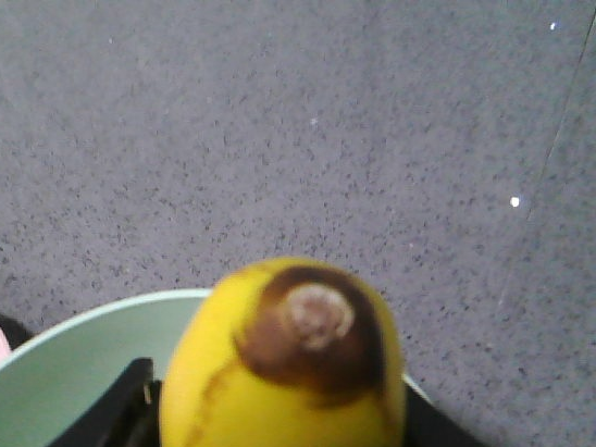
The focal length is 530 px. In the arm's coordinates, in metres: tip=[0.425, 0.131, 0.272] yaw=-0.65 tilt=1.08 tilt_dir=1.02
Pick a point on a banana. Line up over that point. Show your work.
Banana: at (283, 418)
Where the gripper would land: (258, 395)
Offset right in the picture ≈ 0.010 m
Offset up in the picture ≈ -0.025 m
Picture right, in the arm's axes = (cos(yaw), sin(yaw)) = (cos(-0.65), sin(-0.65)) = (0.796, -0.605)
Picture up, in the arm's axes = (-sin(yaw), cos(yaw)) = (0.605, 0.796)
Move = offset right × picture right + offset up × picture up = 0.010 × (0.796, -0.605) + (-0.025) × (0.605, 0.796) = (-0.007, -0.026) m
Target = tip + move = (0.425, 0.131) + (-0.007, -0.026) = (0.418, 0.105) m
Length of the move = √((-0.007)² + (-0.026)²) = 0.027 m
Already lined up (within 0.02 m)? 0.027 ≥ 0.02, so no
